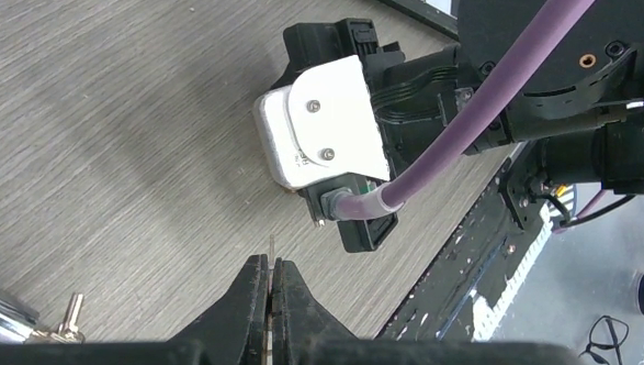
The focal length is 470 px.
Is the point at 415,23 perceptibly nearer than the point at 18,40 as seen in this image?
No

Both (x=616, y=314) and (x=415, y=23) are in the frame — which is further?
(x=616, y=314)

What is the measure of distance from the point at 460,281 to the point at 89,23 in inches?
16.18

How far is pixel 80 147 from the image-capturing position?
26.9 centimetres

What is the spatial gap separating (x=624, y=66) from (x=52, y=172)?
274mm

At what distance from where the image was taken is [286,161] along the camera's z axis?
0.190 metres

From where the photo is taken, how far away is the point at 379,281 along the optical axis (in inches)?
16.76

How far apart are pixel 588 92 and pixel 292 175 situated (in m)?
0.111

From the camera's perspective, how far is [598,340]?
2.275 ft

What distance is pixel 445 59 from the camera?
0.250 m

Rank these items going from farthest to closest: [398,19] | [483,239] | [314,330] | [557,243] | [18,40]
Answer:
[557,243]
[483,239]
[398,19]
[18,40]
[314,330]

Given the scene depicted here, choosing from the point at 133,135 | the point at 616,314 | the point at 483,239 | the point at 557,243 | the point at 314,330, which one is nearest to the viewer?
the point at 314,330

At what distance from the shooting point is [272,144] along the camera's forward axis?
188mm

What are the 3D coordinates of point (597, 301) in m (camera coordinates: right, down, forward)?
(0.389, 0.170, 0.701)

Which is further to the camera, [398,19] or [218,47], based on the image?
[398,19]

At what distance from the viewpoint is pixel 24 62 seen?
252 mm

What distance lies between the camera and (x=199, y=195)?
317mm

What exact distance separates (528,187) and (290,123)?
1.504 ft

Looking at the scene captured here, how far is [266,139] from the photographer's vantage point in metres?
0.191

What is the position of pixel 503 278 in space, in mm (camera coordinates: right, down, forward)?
(202, 109, 548)

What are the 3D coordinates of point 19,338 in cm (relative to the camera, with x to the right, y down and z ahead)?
(-15.5, 7.9, 22.4)

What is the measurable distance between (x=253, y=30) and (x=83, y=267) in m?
0.204

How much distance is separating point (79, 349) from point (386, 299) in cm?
41.6
